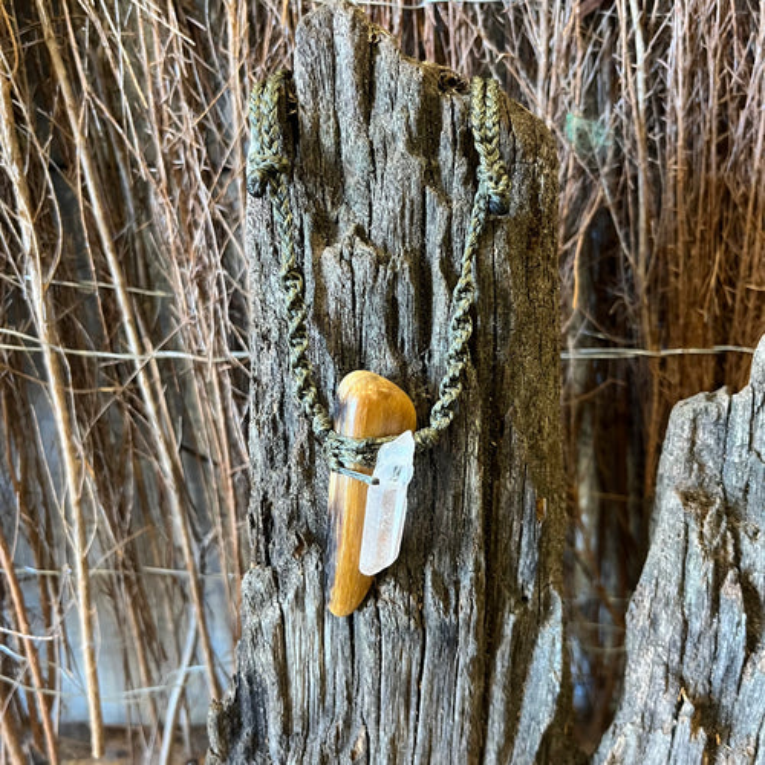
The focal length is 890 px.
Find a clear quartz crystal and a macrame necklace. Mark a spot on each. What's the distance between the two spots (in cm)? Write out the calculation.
Clear quartz crystal: at (387, 505), depth ≈ 26.7 cm
Macrame necklace: at (367, 393), depth ≈ 26.0 cm
Difference in the image plane ≈ 3.4 cm
Depth difference = 26.7 - 26.0 = 0.7 cm
Total distance = √(difference in the image plane² + depth difference²) = √(3.4² + 0.7²) = 3.5 cm
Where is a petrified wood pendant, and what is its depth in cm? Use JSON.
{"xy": [351, 493], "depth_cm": 26.9}
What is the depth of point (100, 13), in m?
0.361
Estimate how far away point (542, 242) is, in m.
0.290
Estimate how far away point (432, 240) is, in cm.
27.9
